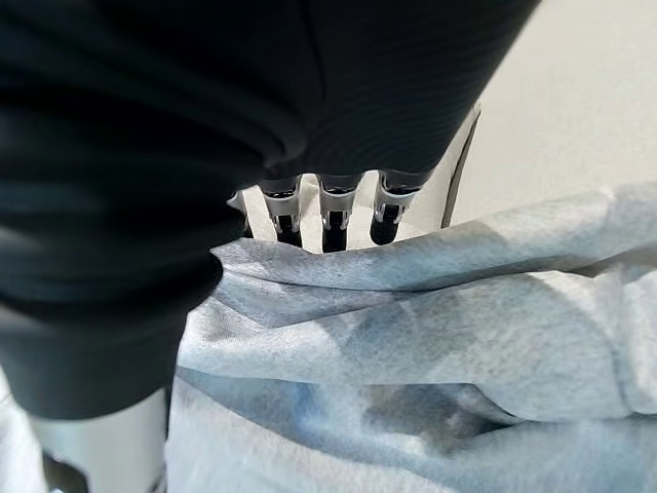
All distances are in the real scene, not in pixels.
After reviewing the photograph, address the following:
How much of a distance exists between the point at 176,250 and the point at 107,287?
0.042ft

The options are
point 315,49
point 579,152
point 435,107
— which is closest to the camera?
point 315,49

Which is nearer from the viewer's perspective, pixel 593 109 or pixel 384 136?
pixel 384 136

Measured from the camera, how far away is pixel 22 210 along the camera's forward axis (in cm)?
4.9

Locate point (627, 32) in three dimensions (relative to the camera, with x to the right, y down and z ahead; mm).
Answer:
(361, -264, 360)

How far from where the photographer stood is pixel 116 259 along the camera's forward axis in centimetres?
5.4

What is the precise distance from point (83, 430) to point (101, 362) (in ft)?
0.062

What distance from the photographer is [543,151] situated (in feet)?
1.208

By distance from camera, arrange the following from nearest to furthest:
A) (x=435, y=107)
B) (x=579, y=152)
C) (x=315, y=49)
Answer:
(x=315, y=49)
(x=435, y=107)
(x=579, y=152)

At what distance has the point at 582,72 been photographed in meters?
0.387

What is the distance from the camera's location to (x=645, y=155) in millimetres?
265

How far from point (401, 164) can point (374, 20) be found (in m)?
0.053

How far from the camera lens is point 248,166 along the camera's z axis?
0.072 m

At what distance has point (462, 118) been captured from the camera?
89 mm

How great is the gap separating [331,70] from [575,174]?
1.170 feet

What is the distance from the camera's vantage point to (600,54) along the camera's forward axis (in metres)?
0.377

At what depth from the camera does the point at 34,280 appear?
0.054 m

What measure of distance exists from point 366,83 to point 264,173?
0.104 feet

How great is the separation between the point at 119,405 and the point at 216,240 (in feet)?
0.128

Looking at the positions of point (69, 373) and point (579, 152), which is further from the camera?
point (579, 152)

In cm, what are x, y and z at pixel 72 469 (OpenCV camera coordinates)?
(-5.1, 4.4, 6.9)

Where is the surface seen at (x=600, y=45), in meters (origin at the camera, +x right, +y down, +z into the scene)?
(0.348, -0.263, 0.386)
